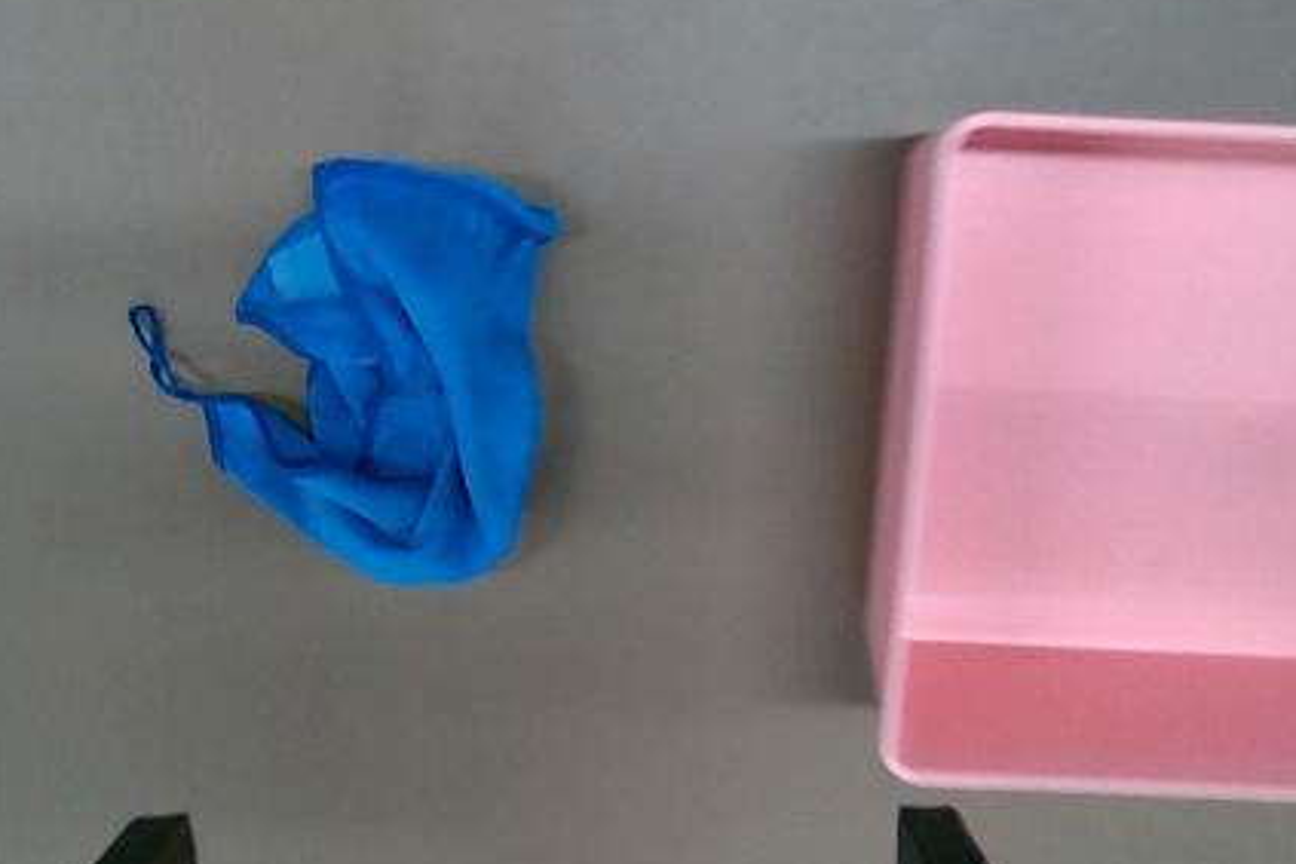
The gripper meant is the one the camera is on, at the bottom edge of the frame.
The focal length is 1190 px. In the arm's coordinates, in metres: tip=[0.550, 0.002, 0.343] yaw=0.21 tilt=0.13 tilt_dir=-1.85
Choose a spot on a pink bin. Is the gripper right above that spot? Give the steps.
Pink bin: at (1242, 470)
Going straight down, the gripper lands at: (642, 352)
Offset right in the image ~ 0.251 m
Offset up in the image ~ -0.049 m
Image right, in the arm's axes = (cos(yaw), sin(yaw)) = (cos(0.21), sin(0.21)) = (0.978, 0.208)
Image up, in the arm's axes = (-sin(yaw), cos(yaw)) = (-0.208, 0.978)
Move = offset right * image right + offset up * image up = 0.251 * (0.978, 0.208) + (-0.049) * (-0.208, 0.978) = (0.256, 0.004) m
New position = tip + move = (0.550, 0.002) + (0.256, 0.004) = (0.806, 0.006) m
Length of the move = sqrt(0.256**2 + 0.004**2) = 0.256 m
Lined up (within 0.02 m)? 0.256 >= 0.02, so no
